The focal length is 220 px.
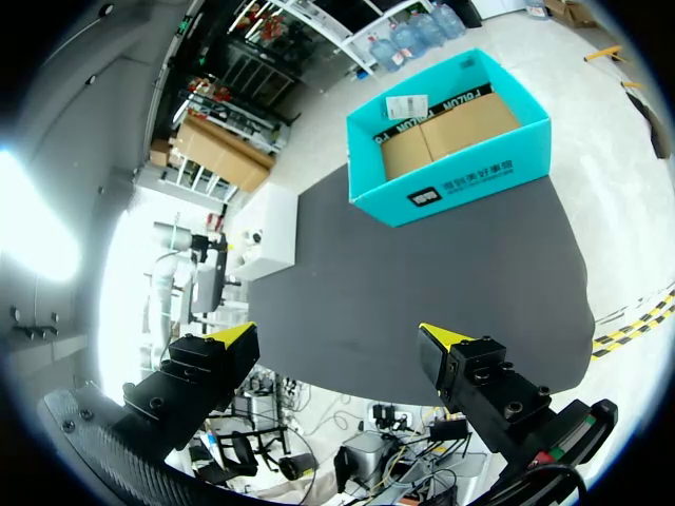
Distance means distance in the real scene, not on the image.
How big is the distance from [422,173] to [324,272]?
1.403ft

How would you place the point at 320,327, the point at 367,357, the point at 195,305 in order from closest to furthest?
the point at 367,357, the point at 320,327, the point at 195,305

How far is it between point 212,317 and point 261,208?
354.7cm

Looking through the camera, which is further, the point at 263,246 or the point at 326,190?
the point at 326,190

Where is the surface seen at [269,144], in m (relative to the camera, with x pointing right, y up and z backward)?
(-1.124, 1.686, -3.269)

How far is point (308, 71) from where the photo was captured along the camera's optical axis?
9.180ft

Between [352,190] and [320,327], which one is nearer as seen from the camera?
[352,190]

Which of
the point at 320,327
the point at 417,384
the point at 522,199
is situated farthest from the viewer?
the point at 320,327

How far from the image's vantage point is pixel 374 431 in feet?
3.165

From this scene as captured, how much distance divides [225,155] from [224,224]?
6.796 ft

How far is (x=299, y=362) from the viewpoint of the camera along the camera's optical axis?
0.648 m

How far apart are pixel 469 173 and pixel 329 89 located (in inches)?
135.61

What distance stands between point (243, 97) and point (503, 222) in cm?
395.2

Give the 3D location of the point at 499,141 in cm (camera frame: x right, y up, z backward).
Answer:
(24.0, 15.7, -24.0)

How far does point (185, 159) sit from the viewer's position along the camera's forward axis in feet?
11.067

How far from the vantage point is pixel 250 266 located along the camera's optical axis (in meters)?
0.802

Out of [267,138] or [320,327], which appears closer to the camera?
[320,327]

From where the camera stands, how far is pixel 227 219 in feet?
15.014

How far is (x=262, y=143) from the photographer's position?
3.210m

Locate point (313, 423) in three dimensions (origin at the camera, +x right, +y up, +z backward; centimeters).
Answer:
(-20.6, -148.7, -145.6)

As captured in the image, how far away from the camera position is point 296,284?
2.483 feet

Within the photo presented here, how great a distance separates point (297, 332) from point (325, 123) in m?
2.626

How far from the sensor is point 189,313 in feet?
8.102
